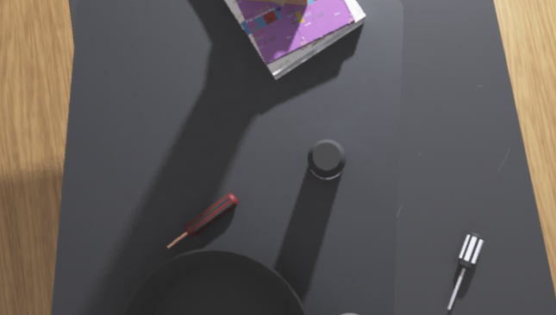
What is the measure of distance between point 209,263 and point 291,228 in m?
0.113

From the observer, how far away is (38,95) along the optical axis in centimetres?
153.4

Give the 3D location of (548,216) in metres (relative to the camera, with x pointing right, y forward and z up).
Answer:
(0.724, 1.359, -0.157)

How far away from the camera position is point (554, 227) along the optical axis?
1.355 meters

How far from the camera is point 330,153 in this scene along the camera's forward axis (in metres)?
0.549

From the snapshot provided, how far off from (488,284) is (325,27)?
0.372 metres

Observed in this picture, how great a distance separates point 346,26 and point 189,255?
34.4 centimetres

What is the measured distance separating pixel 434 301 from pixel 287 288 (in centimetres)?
18.3

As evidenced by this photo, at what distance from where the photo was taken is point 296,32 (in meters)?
0.629

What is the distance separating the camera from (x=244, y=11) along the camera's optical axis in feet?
2.093

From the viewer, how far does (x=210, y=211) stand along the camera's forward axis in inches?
25.22

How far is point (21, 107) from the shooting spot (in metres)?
1.537

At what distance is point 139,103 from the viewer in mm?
681

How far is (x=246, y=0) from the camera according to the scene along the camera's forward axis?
639 mm

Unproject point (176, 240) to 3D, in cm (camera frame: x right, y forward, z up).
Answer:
(-13.0, 64.9, -10.6)

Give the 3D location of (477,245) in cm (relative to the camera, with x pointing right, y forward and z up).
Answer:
(23.9, 60.6, -10.5)
